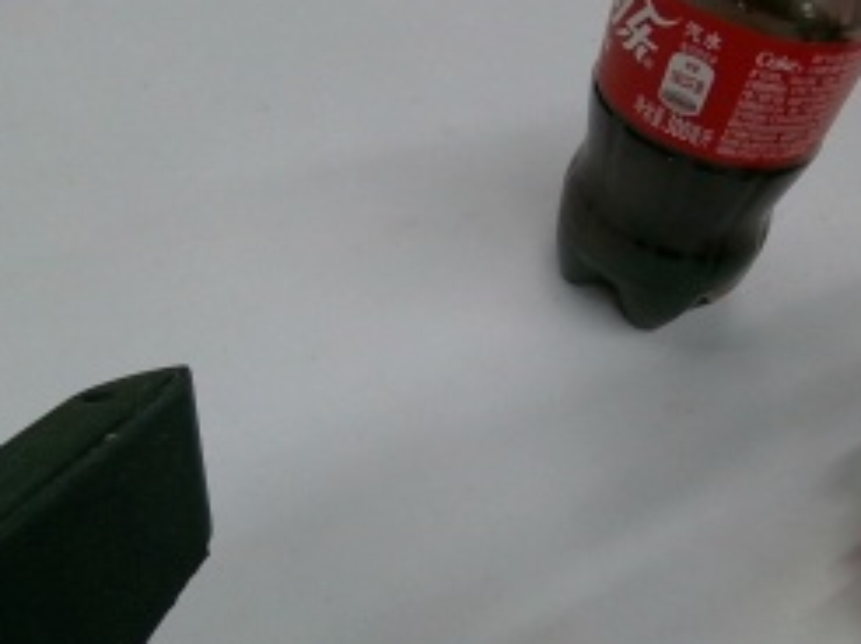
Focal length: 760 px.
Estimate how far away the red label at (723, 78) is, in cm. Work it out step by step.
True span ≈ 5.5 cm
Edge pixels: (608, 42), (834, 114)
Span in the image = √((834 - 608)² + (114 - 42)²) = 237 px
Distance from the camera = focal length × true span / span in the image = 760 × 5.5 / 237 = 17.6 cm
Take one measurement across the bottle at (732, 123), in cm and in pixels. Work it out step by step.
True span ≈ 5.4 cm
Edge pixels: (604, 50), (802, 163)
Span in the image = √((802 - 604)² + (163 - 50)²) = 228 px
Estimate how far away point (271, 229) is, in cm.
22.9
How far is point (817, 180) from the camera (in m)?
0.29
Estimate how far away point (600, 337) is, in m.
0.23
